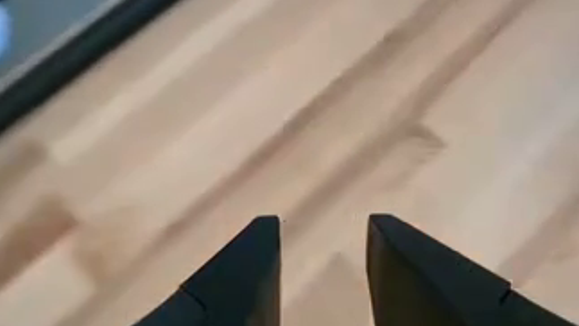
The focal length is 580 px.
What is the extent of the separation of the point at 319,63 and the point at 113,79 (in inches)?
6.11

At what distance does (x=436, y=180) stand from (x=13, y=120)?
303mm

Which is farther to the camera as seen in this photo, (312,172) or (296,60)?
(296,60)

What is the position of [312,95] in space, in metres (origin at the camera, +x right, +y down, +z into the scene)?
(0.016, -0.048, 0.413)

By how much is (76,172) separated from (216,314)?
0.36 metres

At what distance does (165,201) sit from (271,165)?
0.07 meters

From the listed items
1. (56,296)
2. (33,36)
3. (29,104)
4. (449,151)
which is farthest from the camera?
(33,36)

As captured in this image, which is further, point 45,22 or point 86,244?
point 45,22

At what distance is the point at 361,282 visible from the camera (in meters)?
0.35

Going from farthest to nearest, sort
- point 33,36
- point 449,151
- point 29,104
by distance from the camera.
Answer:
1. point 33,36
2. point 29,104
3. point 449,151

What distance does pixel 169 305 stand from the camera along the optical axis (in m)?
0.07

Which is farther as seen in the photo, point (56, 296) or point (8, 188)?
point (8, 188)

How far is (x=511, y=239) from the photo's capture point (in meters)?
0.36

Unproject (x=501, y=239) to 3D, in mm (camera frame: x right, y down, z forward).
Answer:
(127, 46, 358)

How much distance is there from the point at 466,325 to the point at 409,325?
0.70 inches

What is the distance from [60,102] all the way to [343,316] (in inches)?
10.11

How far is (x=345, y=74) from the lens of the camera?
419 mm

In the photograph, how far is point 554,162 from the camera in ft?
1.24

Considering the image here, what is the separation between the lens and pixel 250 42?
43.8cm

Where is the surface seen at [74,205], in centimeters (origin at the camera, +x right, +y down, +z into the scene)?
(-14.6, 2.8, 38.6)

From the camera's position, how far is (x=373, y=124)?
0.40 meters

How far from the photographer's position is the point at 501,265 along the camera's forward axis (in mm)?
350

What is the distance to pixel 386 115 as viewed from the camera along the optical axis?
1.317ft
